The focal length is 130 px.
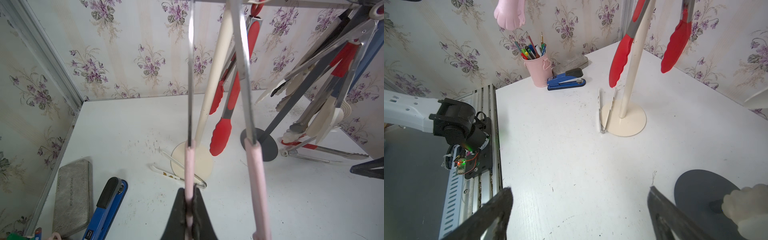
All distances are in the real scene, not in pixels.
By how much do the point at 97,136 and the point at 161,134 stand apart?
21.9 centimetres

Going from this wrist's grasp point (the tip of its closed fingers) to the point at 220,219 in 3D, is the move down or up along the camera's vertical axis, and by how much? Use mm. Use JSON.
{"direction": "down", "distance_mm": 201}

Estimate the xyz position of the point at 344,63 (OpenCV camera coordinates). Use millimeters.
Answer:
(295, -98, 256)

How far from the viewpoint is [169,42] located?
51.2cm

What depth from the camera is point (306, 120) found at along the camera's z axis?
33.1cm

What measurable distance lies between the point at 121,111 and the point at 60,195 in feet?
1.01

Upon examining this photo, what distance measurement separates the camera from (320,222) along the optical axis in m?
0.37

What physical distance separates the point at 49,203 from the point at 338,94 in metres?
0.69

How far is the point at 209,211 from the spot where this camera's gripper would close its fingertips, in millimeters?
333

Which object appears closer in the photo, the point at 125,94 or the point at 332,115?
the point at 332,115

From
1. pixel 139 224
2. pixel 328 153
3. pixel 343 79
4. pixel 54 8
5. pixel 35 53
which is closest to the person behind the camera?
pixel 343 79

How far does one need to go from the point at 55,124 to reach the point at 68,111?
76 millimetres

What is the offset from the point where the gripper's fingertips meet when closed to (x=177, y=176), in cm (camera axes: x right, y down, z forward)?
(-3.7, 11.6, 31.4)

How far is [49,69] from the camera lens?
0.44 metres

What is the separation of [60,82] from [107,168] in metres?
0.35

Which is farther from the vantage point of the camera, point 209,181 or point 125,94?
point 125,94

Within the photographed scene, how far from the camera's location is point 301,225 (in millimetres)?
364

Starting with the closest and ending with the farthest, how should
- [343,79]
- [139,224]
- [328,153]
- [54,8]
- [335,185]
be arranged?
[343,79], [139,224], [54,8], [335,185], [328,153]

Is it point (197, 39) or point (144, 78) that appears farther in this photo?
point (144, 78)

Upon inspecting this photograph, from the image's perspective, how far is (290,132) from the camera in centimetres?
35.9

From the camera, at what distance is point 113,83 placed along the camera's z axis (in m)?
0.57

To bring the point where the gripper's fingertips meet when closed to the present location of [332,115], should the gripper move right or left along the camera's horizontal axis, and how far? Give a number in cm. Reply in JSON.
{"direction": "right", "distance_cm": 28.7}

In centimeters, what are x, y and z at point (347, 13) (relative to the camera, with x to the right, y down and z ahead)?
(30.4, -19.0, 25.9)

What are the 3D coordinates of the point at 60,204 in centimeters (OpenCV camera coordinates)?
(-30.4, 19.1, 31.5)

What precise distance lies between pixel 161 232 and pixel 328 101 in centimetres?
47.3

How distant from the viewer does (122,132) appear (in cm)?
49.4

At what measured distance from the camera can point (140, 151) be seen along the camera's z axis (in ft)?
1.50
